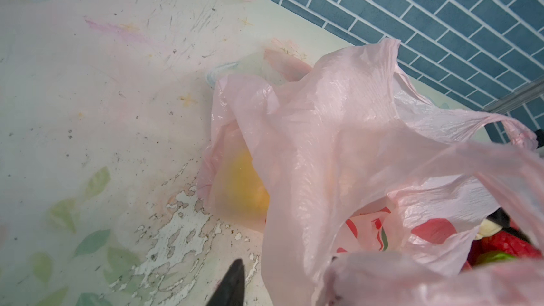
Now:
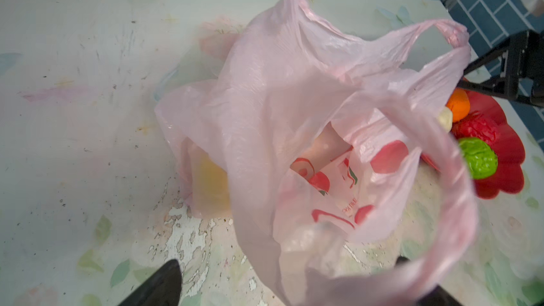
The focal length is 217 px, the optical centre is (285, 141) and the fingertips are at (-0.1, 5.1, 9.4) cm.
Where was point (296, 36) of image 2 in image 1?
[388, 84]
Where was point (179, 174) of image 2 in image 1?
[204, 159]
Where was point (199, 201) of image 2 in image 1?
[215, 199]
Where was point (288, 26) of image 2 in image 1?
[382, 72]
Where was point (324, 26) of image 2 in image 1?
[402, 80]
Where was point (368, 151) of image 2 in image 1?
[413, 217]
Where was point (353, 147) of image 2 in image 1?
[395, 207]
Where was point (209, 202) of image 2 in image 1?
[224, 203]
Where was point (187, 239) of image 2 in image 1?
[184, 236]
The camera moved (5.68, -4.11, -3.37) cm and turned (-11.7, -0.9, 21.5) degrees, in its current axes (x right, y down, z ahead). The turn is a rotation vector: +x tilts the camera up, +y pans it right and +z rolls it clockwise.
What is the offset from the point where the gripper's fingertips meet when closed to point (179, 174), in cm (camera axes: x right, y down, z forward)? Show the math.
Same point in image 1: (204, 159)
Lens distortion: small
With the camera's turn undone = (204, 159) rotated by (11.7, 0.9, -21.5) degrees = (212, 143)
Shift in x = 212 - 179 = 33 px
Pixels from centre = 212 - 285 = -73 px
Depth = (focal length * move right - pixels from centre * move ahead) / shift = (217 * 5.68 - (-73) * (-3.37)) / 33 = (1232.56 - 246.01) / 33 = 986.55 / 33 = 29.9 cm
Right of the camera ≈ -14.5 cm
Down from the camera ≈ 4.1 cm
Offset = (right, down, depth) - fingertips = (-14.5, 4.1, 29.9) - (-0.1, 5.1, 9.4) = (-14.4, -1.0, 20.5) cm
Would the fingertips close on that exact spot? no
